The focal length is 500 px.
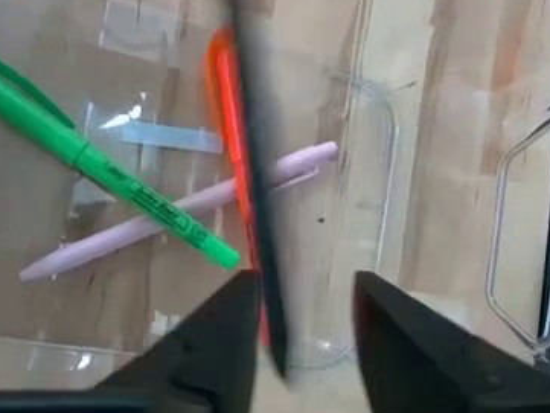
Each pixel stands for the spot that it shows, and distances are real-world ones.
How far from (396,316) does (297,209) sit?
0.517 feet

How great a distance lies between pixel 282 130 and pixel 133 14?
0.09 m

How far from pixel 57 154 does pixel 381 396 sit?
0.17m

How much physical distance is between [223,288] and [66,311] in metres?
0.14

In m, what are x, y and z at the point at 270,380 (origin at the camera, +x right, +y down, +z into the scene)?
(-0.002, 0.081, 0.230)

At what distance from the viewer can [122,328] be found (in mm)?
210

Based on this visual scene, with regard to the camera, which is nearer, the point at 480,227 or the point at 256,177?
the point at 256,177

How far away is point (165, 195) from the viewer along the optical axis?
219 millimetres

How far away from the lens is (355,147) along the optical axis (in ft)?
0.83

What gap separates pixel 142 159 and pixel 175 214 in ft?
0.09

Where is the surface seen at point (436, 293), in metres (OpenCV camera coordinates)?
(0.086, 0.046, 0.263)

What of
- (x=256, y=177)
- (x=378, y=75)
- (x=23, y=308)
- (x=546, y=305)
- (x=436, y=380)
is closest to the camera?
(x=436, y=380)

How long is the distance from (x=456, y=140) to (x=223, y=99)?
13.2 cm

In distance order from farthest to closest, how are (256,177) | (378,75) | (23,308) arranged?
(378,75), (256,177), (23,308)

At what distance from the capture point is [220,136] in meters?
0.23

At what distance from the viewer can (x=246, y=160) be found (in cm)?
22.7

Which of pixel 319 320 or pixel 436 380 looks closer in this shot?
pixel 436 380

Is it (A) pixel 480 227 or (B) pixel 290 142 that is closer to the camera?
(B) pixel 290 142

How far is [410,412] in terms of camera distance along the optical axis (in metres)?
0.07

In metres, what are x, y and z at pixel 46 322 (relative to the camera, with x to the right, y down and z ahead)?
(-0.094, 0.048, 0.201)

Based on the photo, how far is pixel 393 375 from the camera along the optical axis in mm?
81

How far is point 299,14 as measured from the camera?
0.25 meters

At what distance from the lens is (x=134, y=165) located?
0.708 ft
